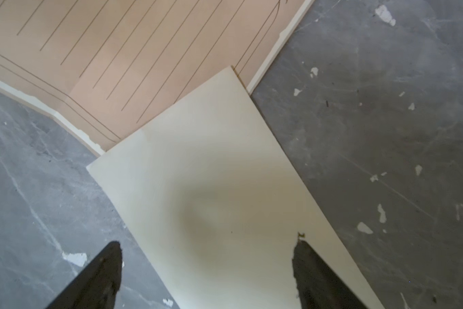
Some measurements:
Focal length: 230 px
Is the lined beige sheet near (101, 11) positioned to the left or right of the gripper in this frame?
Looks like left.

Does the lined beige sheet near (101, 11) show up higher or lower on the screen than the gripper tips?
The lined beige sheet near (101, 11) is higher in the shot.

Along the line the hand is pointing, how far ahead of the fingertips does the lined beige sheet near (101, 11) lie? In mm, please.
104 mm.

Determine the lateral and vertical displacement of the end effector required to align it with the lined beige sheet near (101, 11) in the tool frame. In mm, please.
It's 69 mm to the left and 82 mm up.

